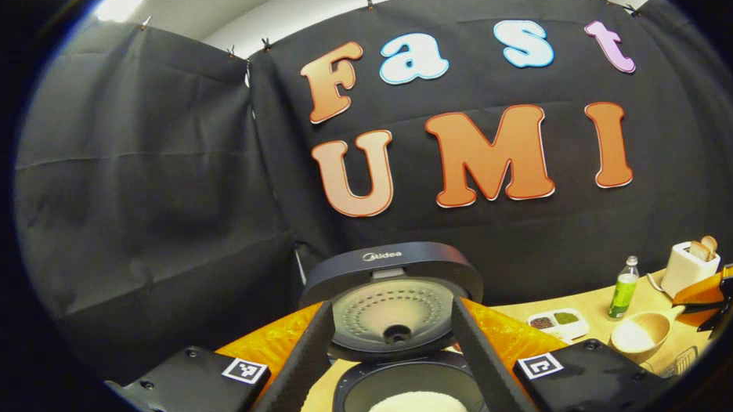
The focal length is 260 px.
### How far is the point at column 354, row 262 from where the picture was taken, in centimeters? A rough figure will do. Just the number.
25

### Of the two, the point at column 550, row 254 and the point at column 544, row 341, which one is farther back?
point at column 550, row 254

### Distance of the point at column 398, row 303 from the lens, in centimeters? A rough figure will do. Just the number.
30

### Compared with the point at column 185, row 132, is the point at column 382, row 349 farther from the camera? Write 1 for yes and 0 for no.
0

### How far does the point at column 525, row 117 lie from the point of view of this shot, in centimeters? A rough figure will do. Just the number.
58

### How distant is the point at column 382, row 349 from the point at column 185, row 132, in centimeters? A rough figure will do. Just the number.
92

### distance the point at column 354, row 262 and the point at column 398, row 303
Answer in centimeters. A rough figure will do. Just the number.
10

